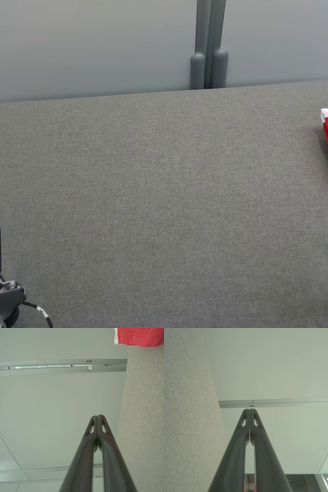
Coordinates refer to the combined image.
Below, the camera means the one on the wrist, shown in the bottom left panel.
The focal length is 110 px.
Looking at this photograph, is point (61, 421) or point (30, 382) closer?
point (30, 382)

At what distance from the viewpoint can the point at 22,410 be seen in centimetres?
84.2

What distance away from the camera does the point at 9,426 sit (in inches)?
36.56

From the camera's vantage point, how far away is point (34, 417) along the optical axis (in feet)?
2.87

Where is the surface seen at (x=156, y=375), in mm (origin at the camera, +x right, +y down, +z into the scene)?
(133, -62, 185)

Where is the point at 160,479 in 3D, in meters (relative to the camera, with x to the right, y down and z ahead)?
(0.142, 0.127, 0.184)

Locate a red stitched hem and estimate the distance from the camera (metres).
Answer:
(142, 337), 0.156 metres

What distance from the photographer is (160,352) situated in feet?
0.56

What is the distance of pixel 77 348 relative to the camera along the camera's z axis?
0.63m

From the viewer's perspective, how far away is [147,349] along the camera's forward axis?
0.21 meters

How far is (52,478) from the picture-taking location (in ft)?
4.46

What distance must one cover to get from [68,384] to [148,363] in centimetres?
57.5

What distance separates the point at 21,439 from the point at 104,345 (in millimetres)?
974

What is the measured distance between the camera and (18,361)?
67.0cm

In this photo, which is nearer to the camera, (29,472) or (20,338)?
(20,338)

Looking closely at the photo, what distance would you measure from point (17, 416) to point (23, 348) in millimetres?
475

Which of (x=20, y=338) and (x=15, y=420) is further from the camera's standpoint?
(x=15, y=420)

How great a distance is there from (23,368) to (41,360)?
11.7 cm
